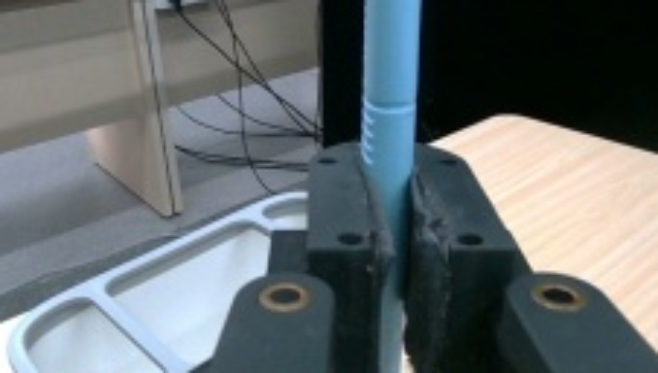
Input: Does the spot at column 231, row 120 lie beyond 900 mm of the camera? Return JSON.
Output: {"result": true}
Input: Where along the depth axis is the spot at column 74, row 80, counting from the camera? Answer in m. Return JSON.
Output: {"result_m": 1.567}
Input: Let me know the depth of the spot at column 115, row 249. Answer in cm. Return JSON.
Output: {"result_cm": 177.9}
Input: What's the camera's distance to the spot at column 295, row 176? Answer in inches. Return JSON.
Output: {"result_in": 80.0}
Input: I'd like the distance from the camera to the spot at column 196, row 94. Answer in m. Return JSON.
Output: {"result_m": 1.758}
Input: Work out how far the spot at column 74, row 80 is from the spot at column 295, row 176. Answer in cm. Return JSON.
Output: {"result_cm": 74.2}
